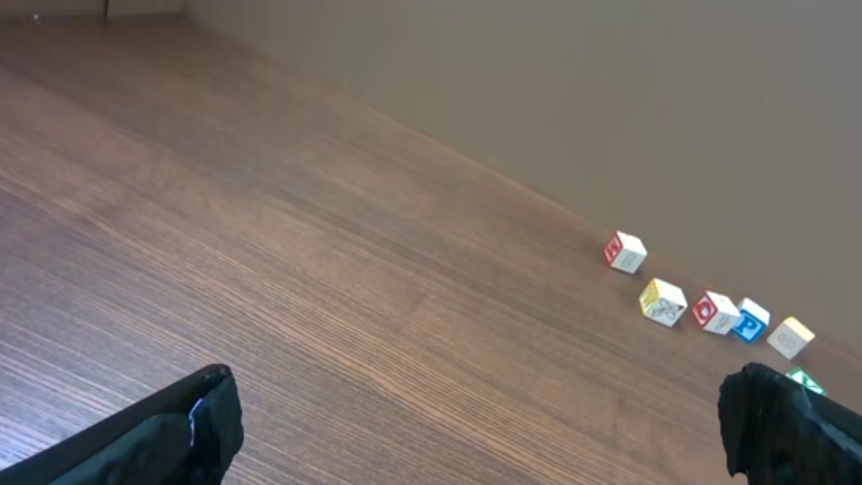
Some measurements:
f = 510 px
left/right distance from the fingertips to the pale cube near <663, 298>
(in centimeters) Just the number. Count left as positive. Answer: -16.2
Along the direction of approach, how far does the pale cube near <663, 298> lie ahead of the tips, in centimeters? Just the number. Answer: 32.6
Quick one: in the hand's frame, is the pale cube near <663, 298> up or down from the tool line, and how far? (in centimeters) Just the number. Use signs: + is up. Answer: -21.4
